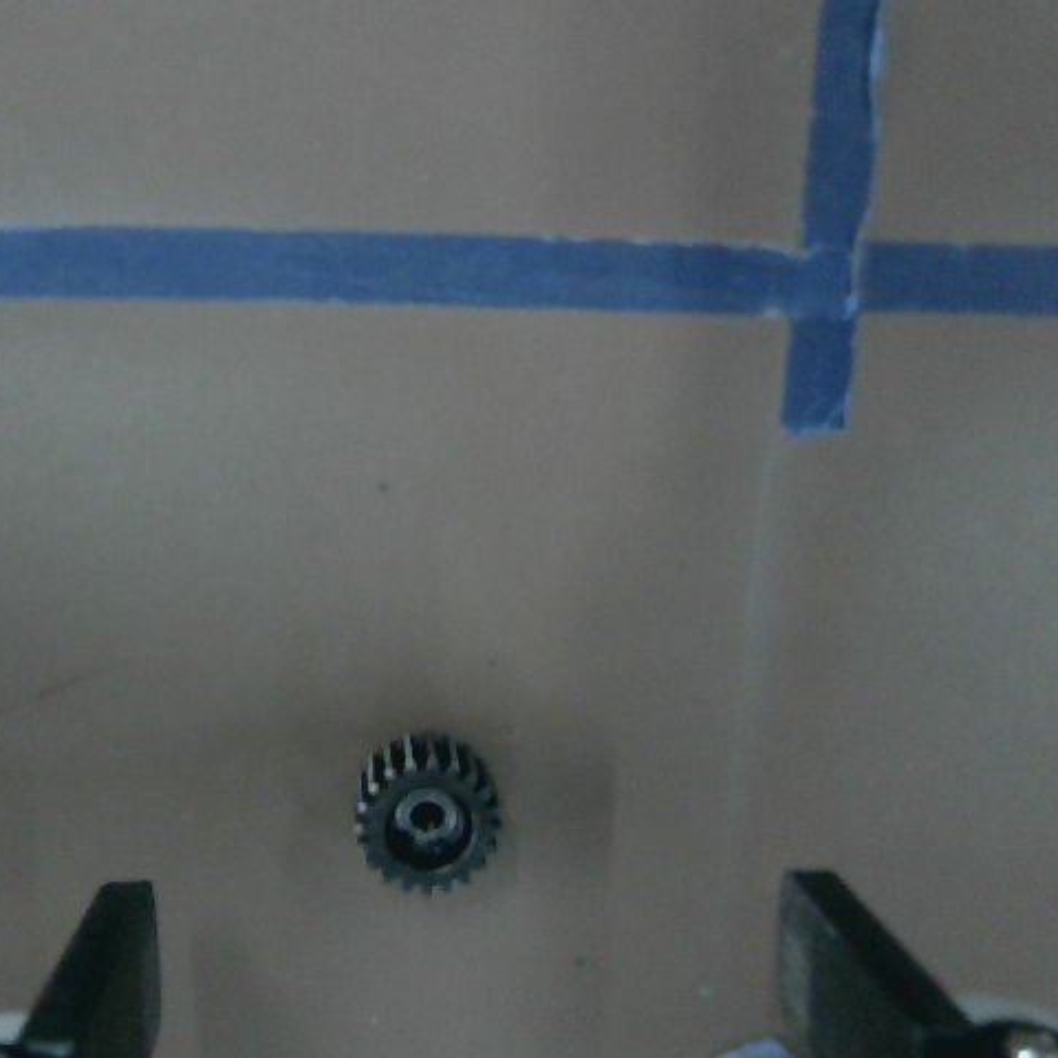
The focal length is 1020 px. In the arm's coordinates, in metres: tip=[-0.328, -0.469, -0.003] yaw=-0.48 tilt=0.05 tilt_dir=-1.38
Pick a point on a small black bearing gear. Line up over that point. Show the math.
Small black bearing gear: pixel (426, 814)
Going straight down, the gripper lands at: (457, 887)
Gap right in the image ≈ -0.005 m
Gap up in the image ≈ 0.014 m
Image right, in the arm's axes = (cos(yaw), sin(yaw)) = (cos(-0.48), sin(-0.48)) = (0.887, -0.462)
Image up, in the arm's axes = (-sin(yaw), cos(yaw)) = (0.462, 0.887)
Move = gap right × image right + gap up × image up = -0.005 × (0.887, -0.462) + 0.014 × (0.462, 0.887) = (0.002, 0.015) m
Goal = tip + move = (-0.328, -0.469) + (0.002, 0.015) = (-0.326, -0.454) m
Distance to move = √(0.002² + 0.015²) = 0.015 m
Lined up before moving (within 0.02 m)? 0.015 < 0.02, so yes
